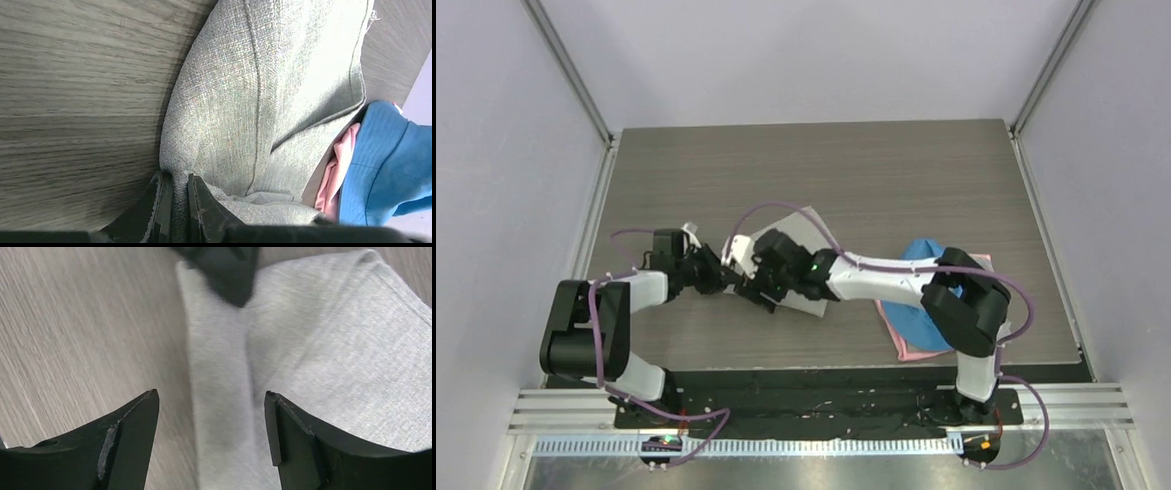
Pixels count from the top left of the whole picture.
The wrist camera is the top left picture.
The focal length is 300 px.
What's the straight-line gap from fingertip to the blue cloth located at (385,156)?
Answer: The blue cloth located at (385,156) sits 35.5 centimetres from the gripper's fingertips.
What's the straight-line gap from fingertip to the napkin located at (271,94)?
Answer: The napkin located at (271,94) sits 7.2 centimetres from the gripper's fingertips.
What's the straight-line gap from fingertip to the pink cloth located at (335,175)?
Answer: The pink cloth located at (335,175) sits 30.3 centimetres from the gripper's fingertips.
